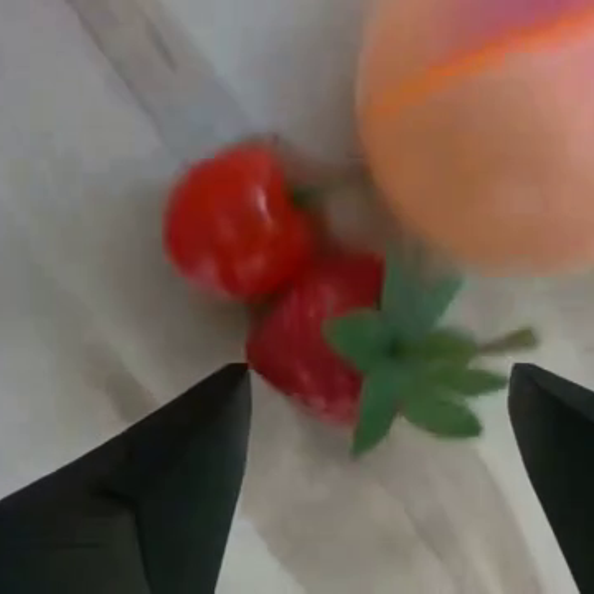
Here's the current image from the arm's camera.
Q1. Suppose a detector swapped the horizontal pixel positions of the tomato at 238,231 and the strawberry at 352,348, with x growing rightward. Would the x-value it gives the tomato at 238,231 be too large or too small?
A1. too large

Q2. Suppose the strawberry at 352,348 leans over sideways onto the tomato at 238,231. Which side of the strawberry at 352,348 should be propped, right or left, camera's view?
A2. left

